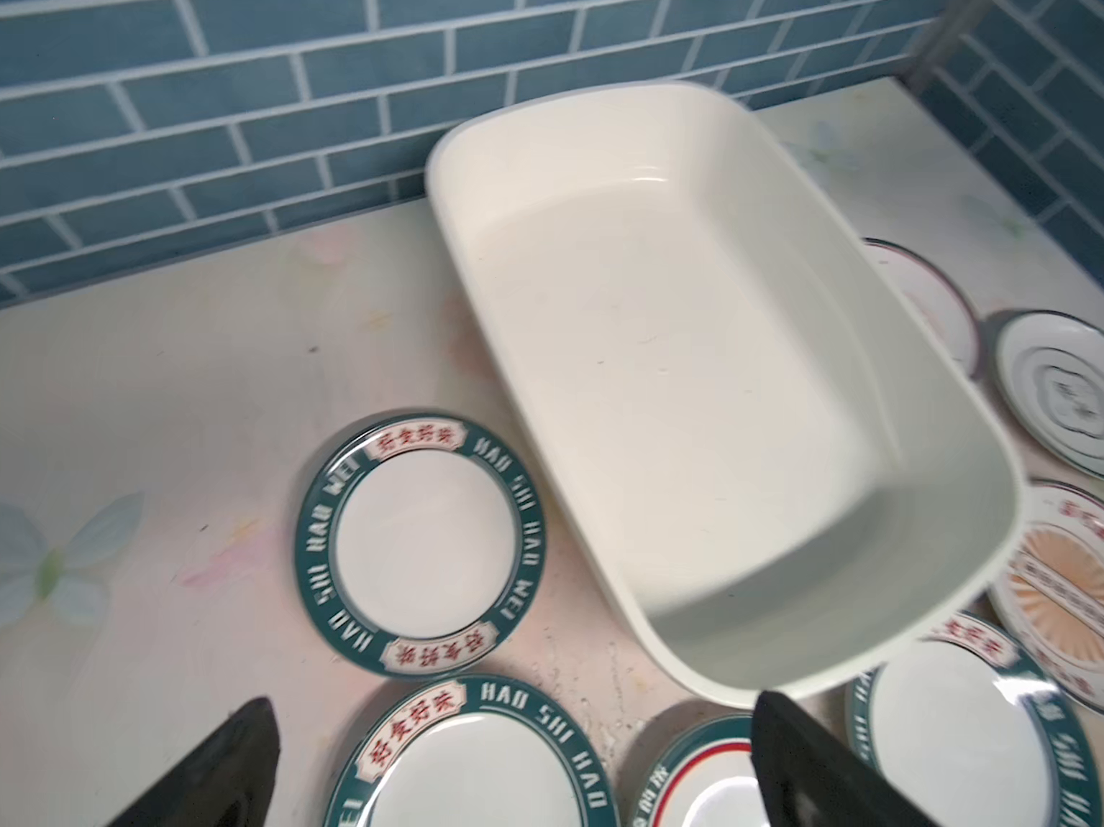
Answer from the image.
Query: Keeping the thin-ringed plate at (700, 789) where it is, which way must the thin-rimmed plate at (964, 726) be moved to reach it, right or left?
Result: left
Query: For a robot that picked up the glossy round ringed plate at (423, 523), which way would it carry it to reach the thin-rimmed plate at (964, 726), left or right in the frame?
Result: right
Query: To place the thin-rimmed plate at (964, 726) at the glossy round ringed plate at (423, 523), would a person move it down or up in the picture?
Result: up
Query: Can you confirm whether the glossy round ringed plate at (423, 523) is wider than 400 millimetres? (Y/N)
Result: N
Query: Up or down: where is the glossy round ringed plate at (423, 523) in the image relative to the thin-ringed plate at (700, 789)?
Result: up
